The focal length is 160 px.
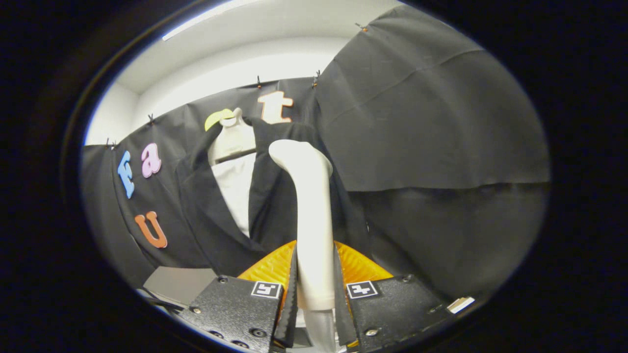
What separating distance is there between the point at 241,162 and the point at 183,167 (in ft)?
0.516

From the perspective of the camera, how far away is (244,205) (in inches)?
12.05

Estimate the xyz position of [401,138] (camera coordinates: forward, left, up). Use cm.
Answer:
(44.4, -26.8, 15.5)

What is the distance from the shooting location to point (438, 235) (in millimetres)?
382

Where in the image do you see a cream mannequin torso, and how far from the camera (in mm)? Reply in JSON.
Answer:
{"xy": [234, 162], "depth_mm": 321}

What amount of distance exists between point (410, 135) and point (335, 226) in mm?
376

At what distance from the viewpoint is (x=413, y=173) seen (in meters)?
0.430

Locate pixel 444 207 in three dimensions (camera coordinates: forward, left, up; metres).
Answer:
(0.353, -0.376, -0.094)

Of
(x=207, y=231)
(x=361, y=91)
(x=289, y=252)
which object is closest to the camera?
(x=289, y=252)

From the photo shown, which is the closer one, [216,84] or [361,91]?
[361,91]

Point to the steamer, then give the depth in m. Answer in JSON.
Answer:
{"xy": [309, 215], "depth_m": 0.127}

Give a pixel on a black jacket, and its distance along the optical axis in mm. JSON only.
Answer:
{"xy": [274, 196], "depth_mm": 321}

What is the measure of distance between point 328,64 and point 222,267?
1147mm

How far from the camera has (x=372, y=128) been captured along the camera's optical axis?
1.805ft

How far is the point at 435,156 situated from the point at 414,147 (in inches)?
3.23

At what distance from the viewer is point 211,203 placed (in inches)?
10.90

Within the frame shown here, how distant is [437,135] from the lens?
325 mm

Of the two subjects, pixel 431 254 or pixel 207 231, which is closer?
pixel 207 231

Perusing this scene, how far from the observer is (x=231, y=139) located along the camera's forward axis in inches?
13.36

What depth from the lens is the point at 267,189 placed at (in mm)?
312
